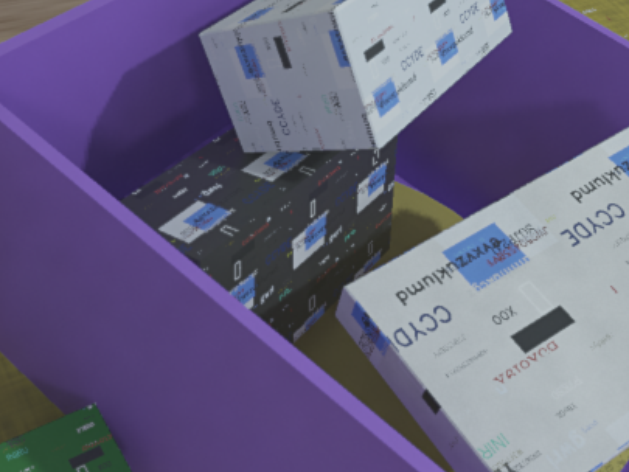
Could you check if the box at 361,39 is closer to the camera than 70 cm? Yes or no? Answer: Yes.
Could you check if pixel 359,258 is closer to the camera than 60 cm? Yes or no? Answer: Yes.
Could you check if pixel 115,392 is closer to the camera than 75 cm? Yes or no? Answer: Yes.
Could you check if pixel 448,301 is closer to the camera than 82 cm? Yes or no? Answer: Yes.
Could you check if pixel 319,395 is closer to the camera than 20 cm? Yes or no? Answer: No.
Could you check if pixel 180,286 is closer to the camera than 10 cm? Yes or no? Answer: No.
